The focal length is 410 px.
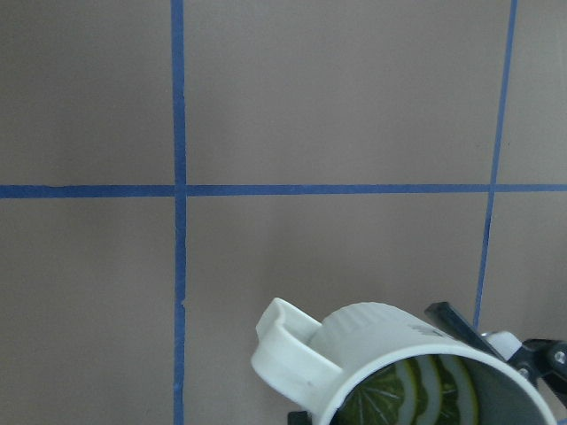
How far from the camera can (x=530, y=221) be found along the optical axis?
56.7 centimetres

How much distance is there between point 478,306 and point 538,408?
0.416 m

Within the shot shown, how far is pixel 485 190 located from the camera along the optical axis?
1.705ft

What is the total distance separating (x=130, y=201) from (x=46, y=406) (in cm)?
18.5

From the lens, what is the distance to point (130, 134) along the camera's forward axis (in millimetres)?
335

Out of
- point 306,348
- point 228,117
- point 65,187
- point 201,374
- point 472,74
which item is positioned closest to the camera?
point 306,348

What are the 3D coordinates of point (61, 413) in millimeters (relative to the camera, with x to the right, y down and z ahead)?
(-188, 168, 346)

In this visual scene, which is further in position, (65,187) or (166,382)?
(166,382)

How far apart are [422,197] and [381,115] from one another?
0.111 m

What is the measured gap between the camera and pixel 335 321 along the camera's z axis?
17.7 cm

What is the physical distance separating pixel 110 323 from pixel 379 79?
1.145 feet

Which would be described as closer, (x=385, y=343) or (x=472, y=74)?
(x=385, y=343)

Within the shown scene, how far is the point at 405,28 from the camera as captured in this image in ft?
1.414

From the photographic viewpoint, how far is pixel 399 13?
425 millimetres

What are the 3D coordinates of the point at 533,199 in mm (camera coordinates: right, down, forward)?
(342, -21, 563)

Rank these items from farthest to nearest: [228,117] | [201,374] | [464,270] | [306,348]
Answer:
[464,270]
[201,374]
[228,117]
[306,348]

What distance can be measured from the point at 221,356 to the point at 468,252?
0.333 meters

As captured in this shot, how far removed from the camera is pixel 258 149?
38.3cm

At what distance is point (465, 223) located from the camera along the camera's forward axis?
514mm

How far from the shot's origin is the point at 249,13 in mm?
360

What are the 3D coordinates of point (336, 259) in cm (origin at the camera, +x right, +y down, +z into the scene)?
(5.6, 4.8, 44.0)

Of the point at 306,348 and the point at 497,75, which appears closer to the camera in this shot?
the point at 306,348

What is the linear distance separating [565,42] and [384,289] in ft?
1.349
